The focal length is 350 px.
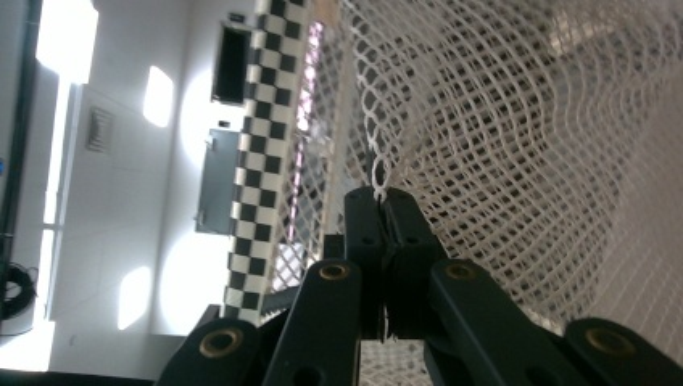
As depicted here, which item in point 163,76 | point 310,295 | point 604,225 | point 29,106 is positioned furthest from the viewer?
point 163,76

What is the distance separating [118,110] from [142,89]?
365mm

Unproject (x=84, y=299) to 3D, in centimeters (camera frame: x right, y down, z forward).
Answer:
(-206.4, 85.7, 278.1)

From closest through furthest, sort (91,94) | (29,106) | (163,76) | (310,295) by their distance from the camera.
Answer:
(310,295)
(29,106)
(91,94)
(163,76)

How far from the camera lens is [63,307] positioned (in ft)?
8.50

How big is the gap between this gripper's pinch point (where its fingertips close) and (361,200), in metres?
0.006

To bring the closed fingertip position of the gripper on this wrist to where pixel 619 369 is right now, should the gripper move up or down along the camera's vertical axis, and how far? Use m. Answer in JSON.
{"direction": "down", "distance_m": 0.018}

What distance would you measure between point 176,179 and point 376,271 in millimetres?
4010

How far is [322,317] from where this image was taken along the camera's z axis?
6.1 centimetres

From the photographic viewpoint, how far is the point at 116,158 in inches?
116.71

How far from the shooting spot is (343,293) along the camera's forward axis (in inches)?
2.64

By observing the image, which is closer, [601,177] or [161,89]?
[601,177]

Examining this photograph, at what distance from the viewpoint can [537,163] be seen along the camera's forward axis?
0.685ft

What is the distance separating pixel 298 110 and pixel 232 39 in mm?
3806

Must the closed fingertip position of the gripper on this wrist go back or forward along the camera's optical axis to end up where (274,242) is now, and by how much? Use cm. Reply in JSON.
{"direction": "forward", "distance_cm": 5.4}

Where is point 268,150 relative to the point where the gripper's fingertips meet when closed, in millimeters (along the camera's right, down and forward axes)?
(-44, -28, 52)

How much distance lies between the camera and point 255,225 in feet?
0.55

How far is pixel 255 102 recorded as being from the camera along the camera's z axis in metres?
0.16

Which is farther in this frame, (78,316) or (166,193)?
(166,193)

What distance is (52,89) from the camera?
231.1 cm

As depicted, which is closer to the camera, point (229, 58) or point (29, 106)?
point (29, 106)

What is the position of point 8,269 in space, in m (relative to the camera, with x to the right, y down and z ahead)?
(-1.388, 0.317, 1.449)

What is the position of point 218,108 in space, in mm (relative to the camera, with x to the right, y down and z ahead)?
(-1268, -872, 3581)

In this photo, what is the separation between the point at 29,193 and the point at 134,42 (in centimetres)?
154.0

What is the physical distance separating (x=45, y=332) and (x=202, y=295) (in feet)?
4.61

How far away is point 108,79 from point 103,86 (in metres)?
0.08

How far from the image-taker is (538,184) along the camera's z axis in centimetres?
20.7
